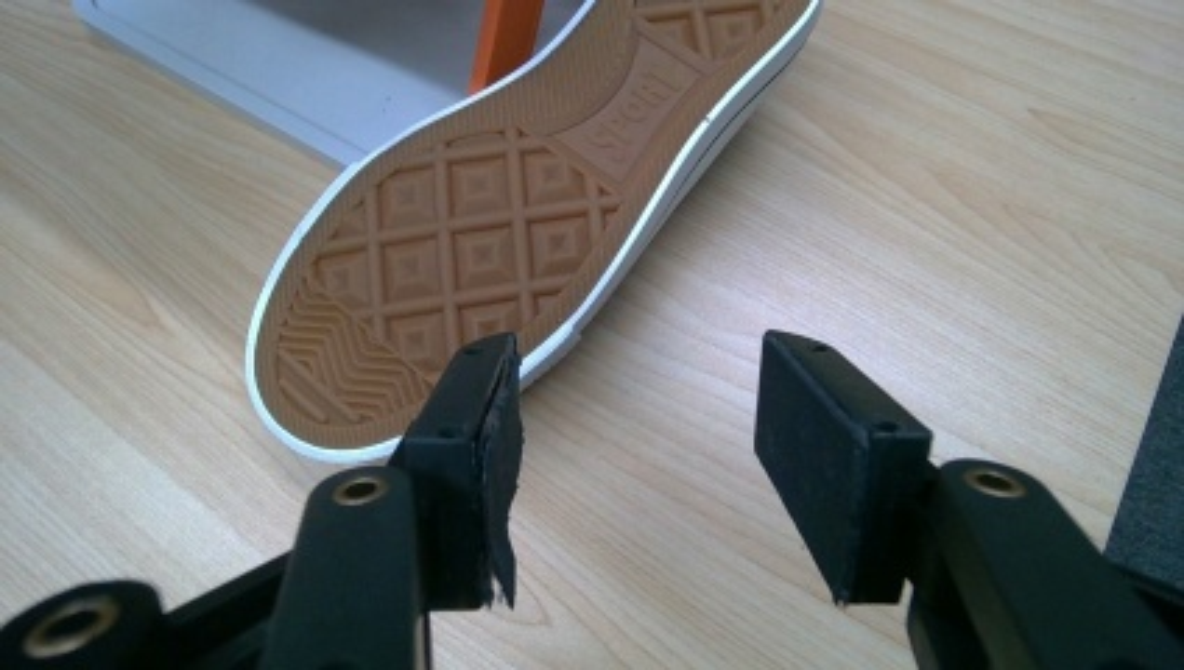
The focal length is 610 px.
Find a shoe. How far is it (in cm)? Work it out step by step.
Location: (476, 235)
Edge pixels: (466, 101), (604, 301)
Span in the image = sqrt((604 - 466)**2 + (301 - 101)**2) = 243 px
Actual span ~ 8.1 cm
Distance = focal length * actual span / span in the image = 610 * 8.1 / 243 = 20.3 cm
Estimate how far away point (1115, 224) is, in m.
0.24
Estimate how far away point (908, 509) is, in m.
0.07
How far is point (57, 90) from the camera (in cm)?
29.7
